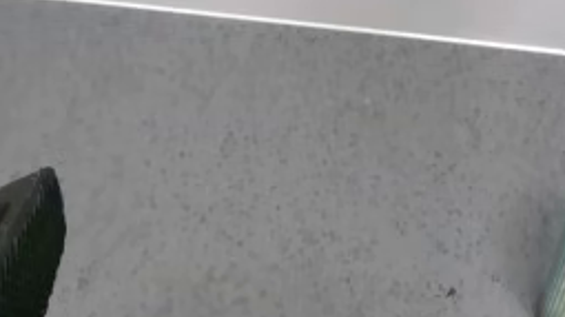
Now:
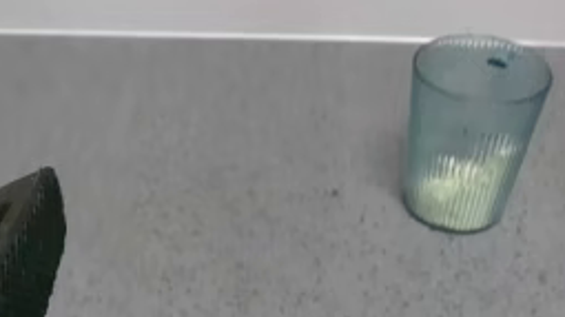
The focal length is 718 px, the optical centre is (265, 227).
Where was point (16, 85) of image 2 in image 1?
[96, 80]
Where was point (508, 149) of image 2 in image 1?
out of view
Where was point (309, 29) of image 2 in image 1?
[448, 29]
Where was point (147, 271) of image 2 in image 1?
out of view
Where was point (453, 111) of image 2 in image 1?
out of view
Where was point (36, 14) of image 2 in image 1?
out of view
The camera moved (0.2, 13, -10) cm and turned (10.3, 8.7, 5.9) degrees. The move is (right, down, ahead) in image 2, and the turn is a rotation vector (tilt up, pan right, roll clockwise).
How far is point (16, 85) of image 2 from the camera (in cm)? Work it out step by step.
In image 1: (96, 80)
Lens distortion: small
Without the rotation = (96, 80) rotated by (-10.3, -8.7, -5.9) degrees = (-28, 231)
Shift in y = 231 - 85 = 146 px
Pixels from centre = 231 - 227 = 4 px
Depth = (focal length × move down - pixels from centre × move ahead) / shift = (718 × 13 - 4 × (-10)) / 146 = (9334 - (-40)) / 146 = 9374 / 146 = 64.2 cm
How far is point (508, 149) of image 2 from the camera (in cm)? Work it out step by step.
In image 1: out of view, so can't triangulate
Depth by eye ≈ 43.9 cm
